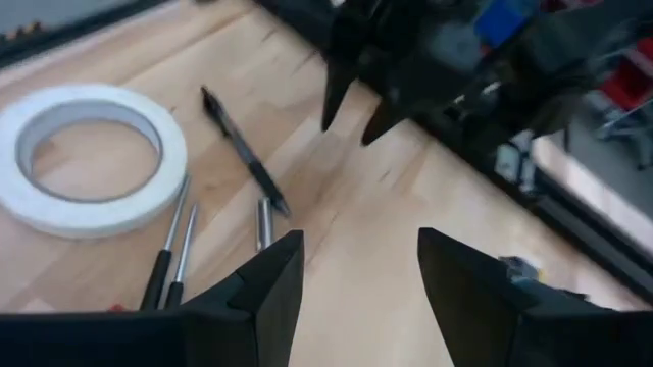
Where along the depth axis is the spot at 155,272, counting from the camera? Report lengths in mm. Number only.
206
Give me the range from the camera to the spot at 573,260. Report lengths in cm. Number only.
41.3
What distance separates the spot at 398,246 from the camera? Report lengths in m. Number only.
0.307
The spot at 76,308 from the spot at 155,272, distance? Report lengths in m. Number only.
0.044
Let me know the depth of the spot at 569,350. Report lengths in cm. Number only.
4.8
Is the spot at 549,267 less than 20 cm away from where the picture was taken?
no
